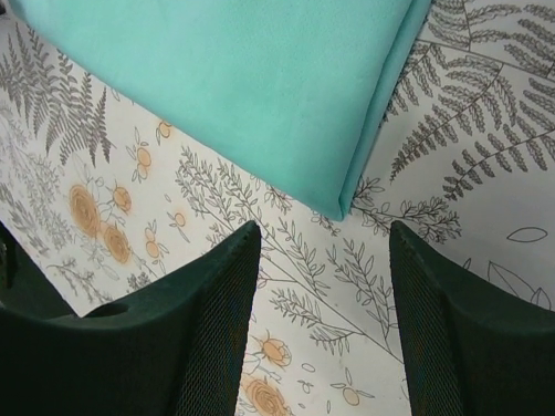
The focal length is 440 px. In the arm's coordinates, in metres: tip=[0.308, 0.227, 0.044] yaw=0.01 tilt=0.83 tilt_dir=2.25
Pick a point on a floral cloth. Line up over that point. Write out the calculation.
Floral cloth: pixel (527, 153)
Going straight down, the gripper lands at: (368, 205)
Error right in the image ≈ 0.056 m
Error up in the image ≈ 0.028 m
Image right, in the arm's axes = (cos(yaw), sin(yaw)) = (cos(0.01), sin(0.01)) = (1.000, 0.010)
Image up, in the arm's axes = (-sin(yaw), cos(yaw)) = (-0.010, 1.000)
Move = error right × image right + error up × image up = 0.056 × (1.000, 0.010) + 0.028 × (-0.010, 1.000) = (0.056, 0.029) m
Goal = tip + move = (0.308, 0.227) + (0.056, 0.029) = (0.364, 0.256) m
Length of the move = √(0.056² + 0.029²) = 0.063 m
Lined up before moving (within 0.02 m)? 0.063 ≥ 0.02, so no
